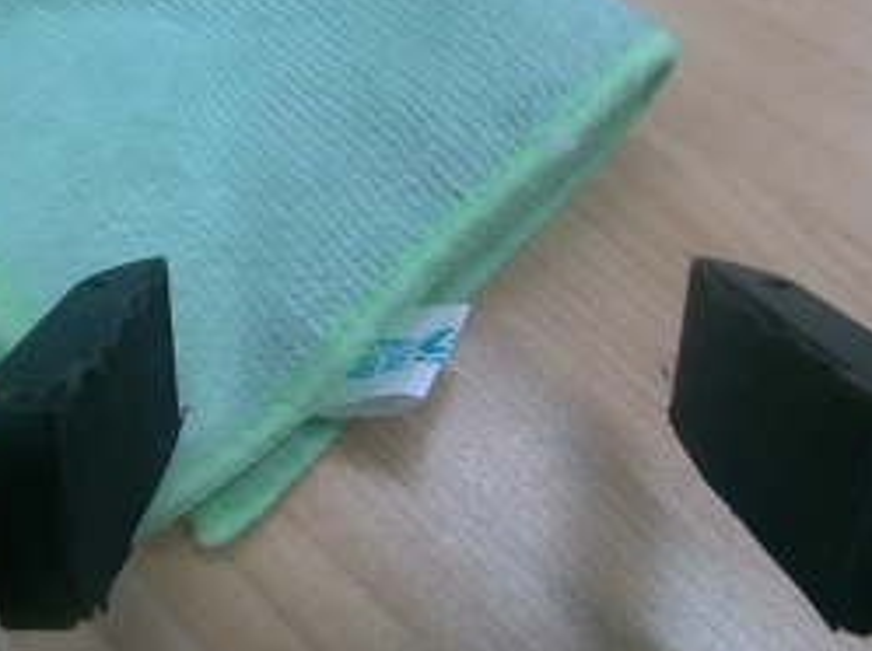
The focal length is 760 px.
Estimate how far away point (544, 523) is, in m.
0.118
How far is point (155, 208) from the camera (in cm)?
12.3
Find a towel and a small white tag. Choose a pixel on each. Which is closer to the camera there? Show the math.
Towel: at (215, 57), depth ≈ 14.0 cm
Small white tag: at (390, 379), depth ≈ 10.5 cm
Compare the depths: 10.5 < 14.0
Closer to the camera: small white tag
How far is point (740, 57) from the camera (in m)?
0.162
